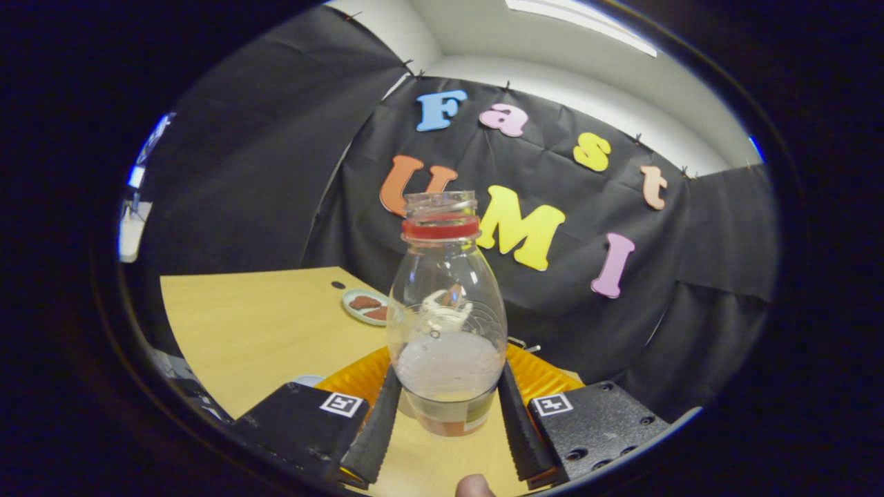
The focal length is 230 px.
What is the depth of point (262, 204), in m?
0.726
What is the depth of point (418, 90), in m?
1.045
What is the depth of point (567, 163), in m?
0.850
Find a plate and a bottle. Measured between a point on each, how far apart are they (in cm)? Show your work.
Plate: pixel (351, 294), depth ≈ 70.2 cm
Bottle: pixel (446, 316), depth ≈ 8.9 cm
Gap across the image ≈ 34.5 cm
Depth gap = 70.2 - 8.9 = 61.3 cm
Total distance = sqrt(gap across the image^2 + depth gap^2) = sqrt(34.5^2 + 61.3^2) = 70.3 cm
